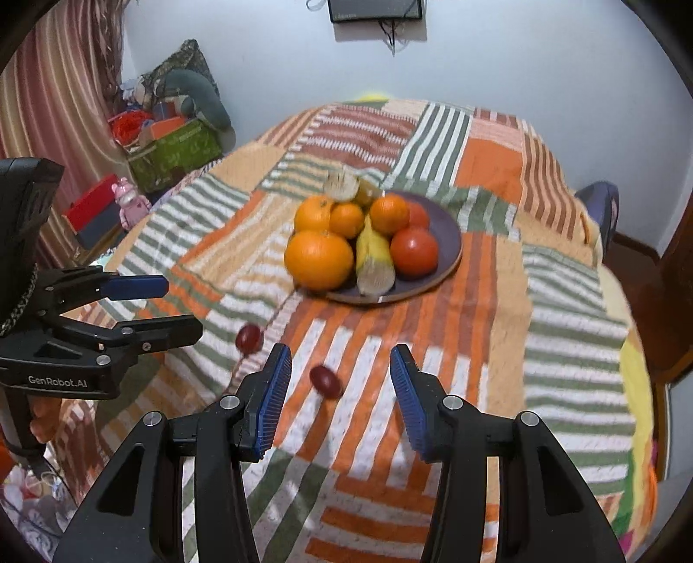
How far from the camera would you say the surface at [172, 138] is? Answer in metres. 1.070 m
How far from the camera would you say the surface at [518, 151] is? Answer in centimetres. 38.1 cm
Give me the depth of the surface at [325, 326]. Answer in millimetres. 219 mm
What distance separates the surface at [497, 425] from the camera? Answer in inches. 2.6 in
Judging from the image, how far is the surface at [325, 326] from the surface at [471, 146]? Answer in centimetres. 43.2 cm
